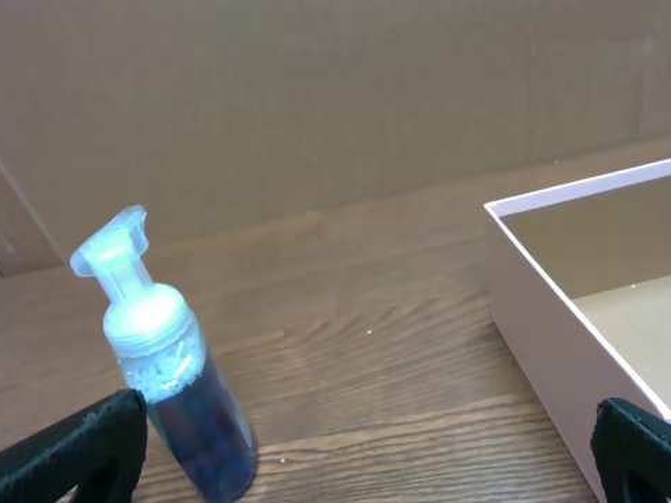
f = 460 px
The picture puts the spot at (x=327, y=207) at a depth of 62.2 cm.
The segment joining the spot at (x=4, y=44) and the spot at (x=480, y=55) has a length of 53.2 cm.
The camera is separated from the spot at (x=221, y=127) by 57.0 cm.
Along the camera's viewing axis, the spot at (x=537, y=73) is 53.5 cm out.
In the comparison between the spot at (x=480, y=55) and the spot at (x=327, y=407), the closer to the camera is the spot at (x=327, y=407).
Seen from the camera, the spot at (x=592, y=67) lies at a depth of 53.0 cm.
